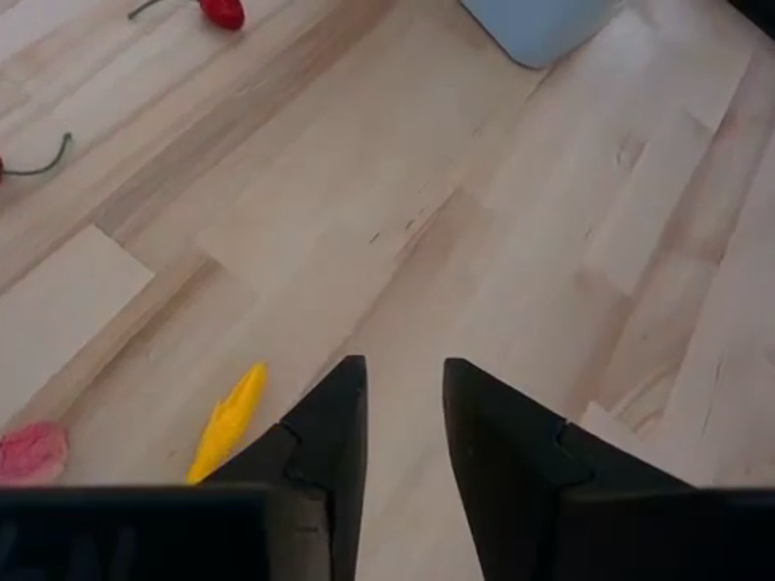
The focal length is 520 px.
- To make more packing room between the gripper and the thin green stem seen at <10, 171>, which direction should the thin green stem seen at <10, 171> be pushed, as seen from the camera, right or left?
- Left
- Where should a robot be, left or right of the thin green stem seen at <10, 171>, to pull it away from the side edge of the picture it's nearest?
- Right
